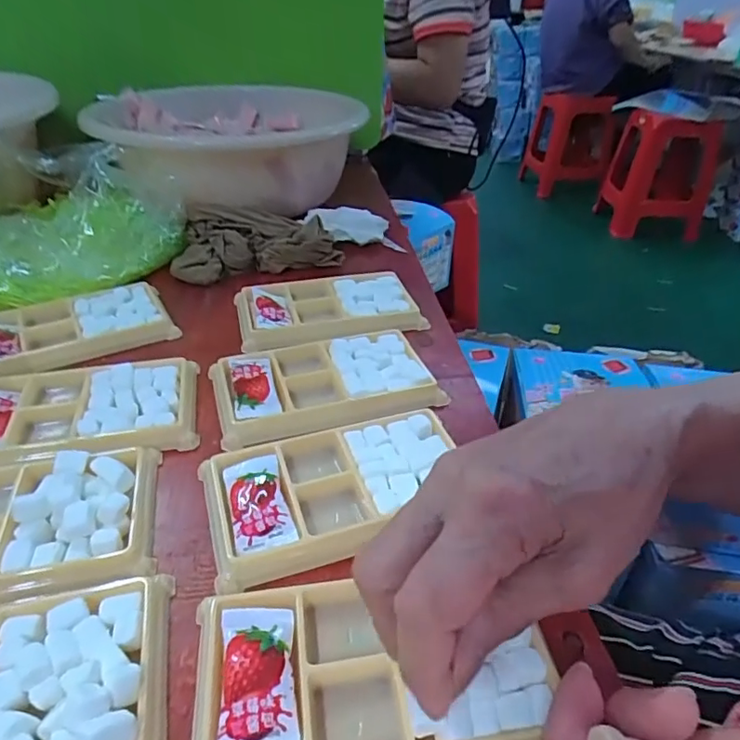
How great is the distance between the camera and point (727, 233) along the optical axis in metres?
2.37

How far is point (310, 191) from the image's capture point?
56.8 centimetres

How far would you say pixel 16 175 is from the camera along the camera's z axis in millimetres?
478

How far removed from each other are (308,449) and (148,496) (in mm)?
84

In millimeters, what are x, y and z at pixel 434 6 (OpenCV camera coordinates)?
(116, -654, 990)

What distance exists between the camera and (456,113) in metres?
1.17

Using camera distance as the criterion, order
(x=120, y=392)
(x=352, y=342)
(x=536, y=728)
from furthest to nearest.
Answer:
(x=352, y=342) > (x=120, y=392) > (x=536, y=728)

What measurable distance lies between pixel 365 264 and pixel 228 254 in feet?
0.40

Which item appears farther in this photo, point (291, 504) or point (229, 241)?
point (229, 241)

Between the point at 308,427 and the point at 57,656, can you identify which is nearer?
the point at 57,656

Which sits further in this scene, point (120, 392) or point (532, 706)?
point (120, 392)

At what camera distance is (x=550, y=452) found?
0.18 metres

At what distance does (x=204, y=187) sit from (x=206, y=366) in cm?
22.9

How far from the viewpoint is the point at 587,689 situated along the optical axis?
176 mm

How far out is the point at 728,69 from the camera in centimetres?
220.6

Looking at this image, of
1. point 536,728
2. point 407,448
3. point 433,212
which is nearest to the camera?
point 536,728

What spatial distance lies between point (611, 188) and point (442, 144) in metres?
1.45

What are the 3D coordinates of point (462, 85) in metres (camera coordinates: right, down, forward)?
(0.193, -0.595, 1.148)

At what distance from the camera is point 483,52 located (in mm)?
1138

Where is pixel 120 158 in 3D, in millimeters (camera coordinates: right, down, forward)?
(-223, -189, 492)

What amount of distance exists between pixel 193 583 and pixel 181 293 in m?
0.27

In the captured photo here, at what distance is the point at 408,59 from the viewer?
1.06 meters

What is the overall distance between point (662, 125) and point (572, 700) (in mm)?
2443
